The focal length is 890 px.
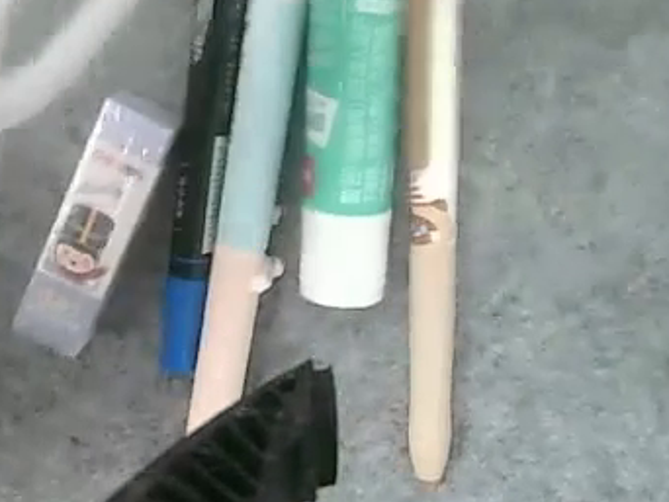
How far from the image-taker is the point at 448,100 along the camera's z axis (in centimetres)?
18.7

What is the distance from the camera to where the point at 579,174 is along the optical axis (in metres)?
0.198

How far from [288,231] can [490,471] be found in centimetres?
8.0

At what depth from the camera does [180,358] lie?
20.7 cm

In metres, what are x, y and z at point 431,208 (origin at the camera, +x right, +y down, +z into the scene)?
(0.021, -0.009, 0.194)

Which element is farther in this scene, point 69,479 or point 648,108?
point 69,479

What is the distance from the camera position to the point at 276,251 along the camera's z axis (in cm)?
20.8

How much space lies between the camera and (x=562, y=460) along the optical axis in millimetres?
218

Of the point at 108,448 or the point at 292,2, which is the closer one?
the point at 292,2

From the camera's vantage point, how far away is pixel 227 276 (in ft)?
0.655

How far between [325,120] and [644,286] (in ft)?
0.278

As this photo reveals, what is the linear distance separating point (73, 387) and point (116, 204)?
0.056m

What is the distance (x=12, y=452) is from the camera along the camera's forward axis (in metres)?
0.228

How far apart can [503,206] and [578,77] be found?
0.107 ft

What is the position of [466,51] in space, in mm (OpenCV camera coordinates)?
(29, -43, 192)

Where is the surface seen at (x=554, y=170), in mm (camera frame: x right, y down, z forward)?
(50, -18, 198)

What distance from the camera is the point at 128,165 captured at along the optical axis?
18.9cm

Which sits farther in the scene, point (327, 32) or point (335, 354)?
point (335, 354)

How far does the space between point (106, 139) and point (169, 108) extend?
1.8 centimetres

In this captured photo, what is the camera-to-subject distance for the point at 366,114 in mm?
180

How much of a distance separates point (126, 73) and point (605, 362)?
0.129 meters
